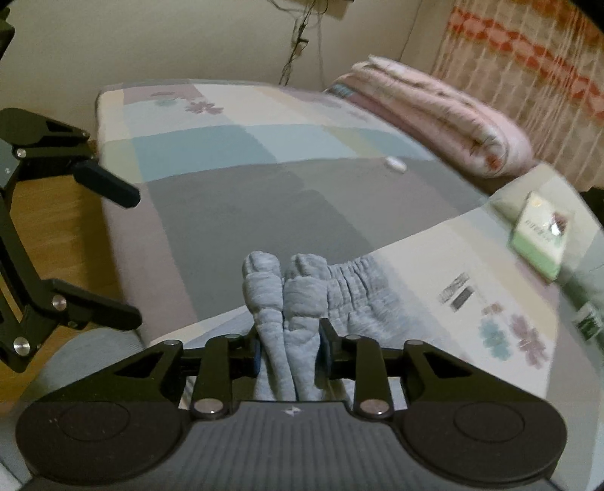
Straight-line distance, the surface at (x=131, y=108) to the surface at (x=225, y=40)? About 1086 mm
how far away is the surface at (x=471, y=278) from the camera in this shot About 395 mm
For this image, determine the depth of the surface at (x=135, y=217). About 295 mm
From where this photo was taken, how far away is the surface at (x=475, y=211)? About 623 mm
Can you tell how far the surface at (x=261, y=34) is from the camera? About 1266 mm
